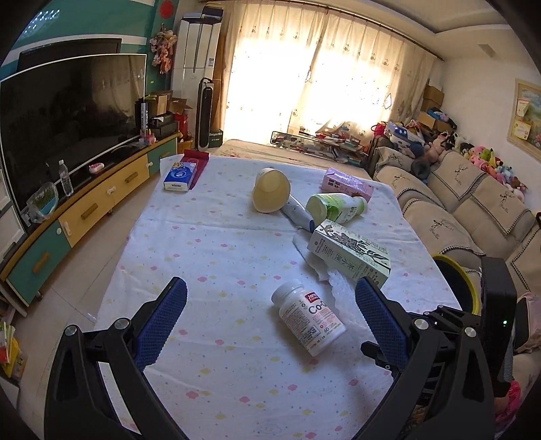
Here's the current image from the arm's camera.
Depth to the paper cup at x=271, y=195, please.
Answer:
0.4 m
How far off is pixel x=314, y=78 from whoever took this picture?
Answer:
2.2 m
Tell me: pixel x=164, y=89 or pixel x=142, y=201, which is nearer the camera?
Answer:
Pixel x=142, y=201
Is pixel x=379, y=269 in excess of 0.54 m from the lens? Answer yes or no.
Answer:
No
